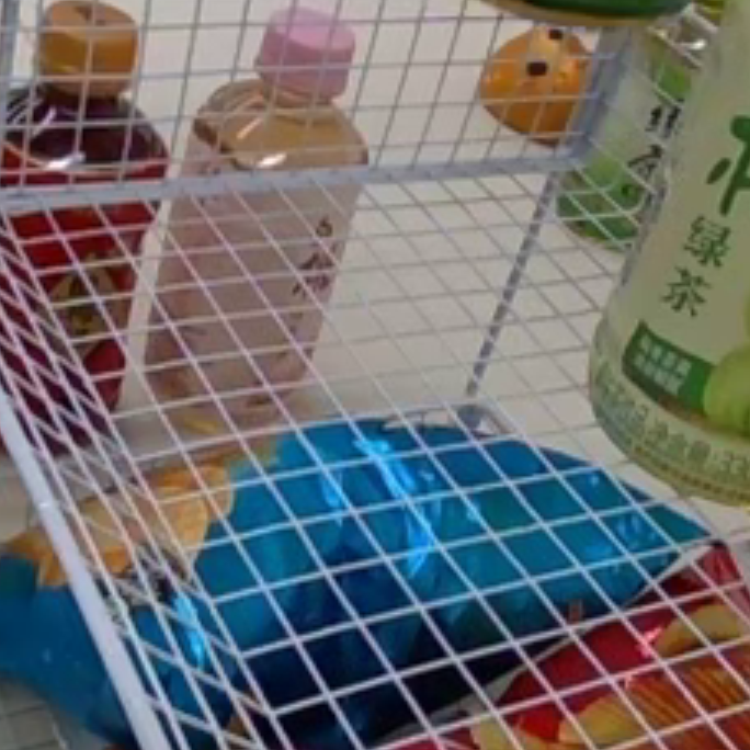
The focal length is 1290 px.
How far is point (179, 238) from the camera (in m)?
0.409
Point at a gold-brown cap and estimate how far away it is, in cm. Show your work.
Position in the image: (83, 34)
Edge pixels: (37, 47), (136, 47)
Span in pixels = 136 - 37 = 99 px
Actual span: about 2.8 cm
Depth = focal length * actual span / span in pixels = 1290 * 2.8 / 99 = 36.5 cm
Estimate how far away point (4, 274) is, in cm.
26.4
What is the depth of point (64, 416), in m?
0.229
